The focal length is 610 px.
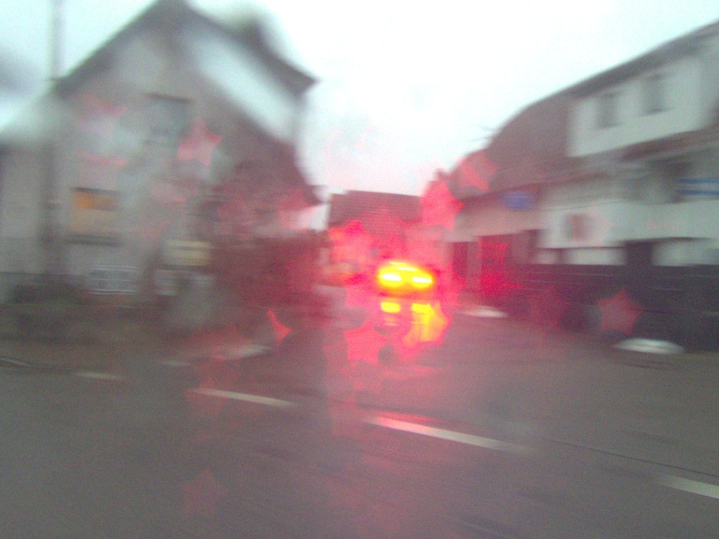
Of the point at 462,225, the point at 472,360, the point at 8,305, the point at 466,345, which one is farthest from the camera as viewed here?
the point at 462,225

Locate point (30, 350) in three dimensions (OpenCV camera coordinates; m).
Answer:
(-6.47, 1.55, 12.47)

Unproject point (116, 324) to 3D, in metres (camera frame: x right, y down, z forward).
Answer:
(-4.77, 1.06, 12.32)

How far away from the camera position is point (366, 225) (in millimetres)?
45711

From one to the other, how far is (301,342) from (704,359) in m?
7.20

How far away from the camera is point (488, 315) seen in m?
15.7

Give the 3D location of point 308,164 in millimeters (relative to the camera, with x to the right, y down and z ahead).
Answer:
(-1236, -2527, 15154)

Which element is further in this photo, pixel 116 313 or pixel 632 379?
pixel 116 313

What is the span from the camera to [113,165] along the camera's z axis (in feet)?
54.7

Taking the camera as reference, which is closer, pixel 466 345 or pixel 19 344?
pixel 466 345

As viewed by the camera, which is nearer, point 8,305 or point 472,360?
point 472,360

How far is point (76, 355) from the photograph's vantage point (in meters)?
11.7

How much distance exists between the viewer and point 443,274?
28.6 meters

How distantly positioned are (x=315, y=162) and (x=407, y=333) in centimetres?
507

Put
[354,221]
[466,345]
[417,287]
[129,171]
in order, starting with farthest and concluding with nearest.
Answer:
[354,221], [417,287], [129,171], [466,345]

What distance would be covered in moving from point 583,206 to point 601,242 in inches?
52.7

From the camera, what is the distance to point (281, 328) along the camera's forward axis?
42.1ft

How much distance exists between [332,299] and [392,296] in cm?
852

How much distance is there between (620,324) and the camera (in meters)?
11.2

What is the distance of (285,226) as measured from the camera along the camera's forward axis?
18434 millimetres

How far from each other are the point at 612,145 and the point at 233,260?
449 inches

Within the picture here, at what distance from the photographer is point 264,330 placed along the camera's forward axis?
1290 centimetres

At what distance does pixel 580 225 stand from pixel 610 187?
1.31 m
